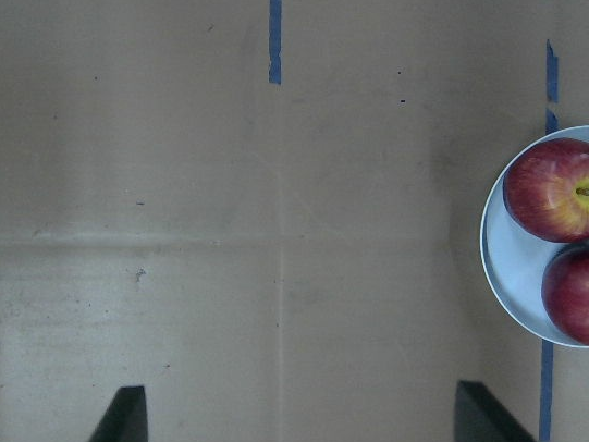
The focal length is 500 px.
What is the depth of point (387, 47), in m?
0.422
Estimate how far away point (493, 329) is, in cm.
43.0
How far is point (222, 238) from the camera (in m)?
0.426
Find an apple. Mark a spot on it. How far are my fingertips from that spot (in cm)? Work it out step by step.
Where the fingertips would meet: pixel (298, 399), depth: about 16.0 cm
Apple: pixel (554, 185), depth: about 35.8 cm
Forward = object depth - fingertip depth = 35.8 - 16.0 = 19.8 cm
Right of the fingertips: about 19.6 cm
Down from the fingertips: about -7.7 cm
Straight-line distance = sqrt(forward^2 + right^2 + down^2) = sqrt(19.8^2 + 19.6^2 + (-7.7)^2) = 28.9 cm
